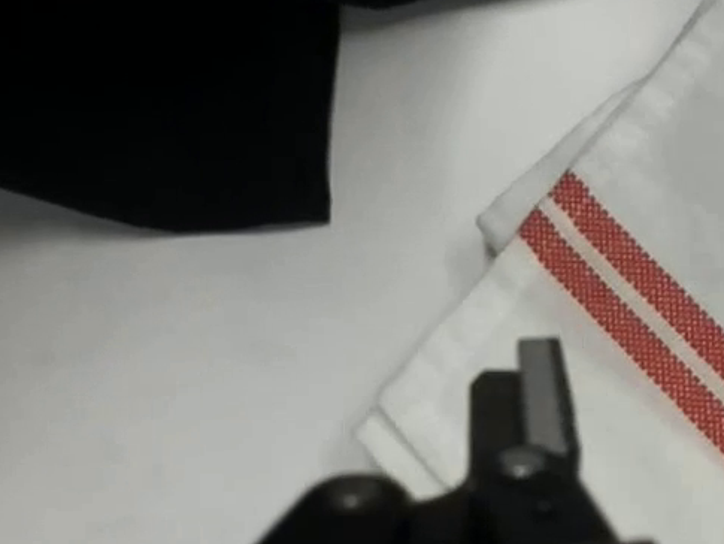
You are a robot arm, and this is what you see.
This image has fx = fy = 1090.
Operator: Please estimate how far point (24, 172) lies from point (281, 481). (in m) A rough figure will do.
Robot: ~0.13 m
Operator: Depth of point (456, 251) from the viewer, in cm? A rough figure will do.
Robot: ~36 cm
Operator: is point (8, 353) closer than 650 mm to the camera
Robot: yep
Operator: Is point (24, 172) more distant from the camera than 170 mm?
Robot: yep
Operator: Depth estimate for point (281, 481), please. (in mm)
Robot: ~363 mm
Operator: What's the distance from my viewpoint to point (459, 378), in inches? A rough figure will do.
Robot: ~13 in
